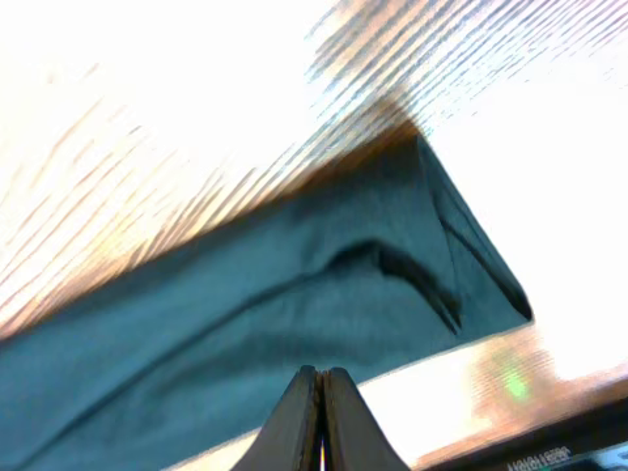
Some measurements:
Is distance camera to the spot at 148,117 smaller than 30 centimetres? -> yes
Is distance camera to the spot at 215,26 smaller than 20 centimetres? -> yes
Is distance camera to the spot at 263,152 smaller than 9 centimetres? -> no
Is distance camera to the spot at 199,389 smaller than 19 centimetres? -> no
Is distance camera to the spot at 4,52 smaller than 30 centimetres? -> yes
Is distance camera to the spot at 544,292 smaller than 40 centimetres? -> yes
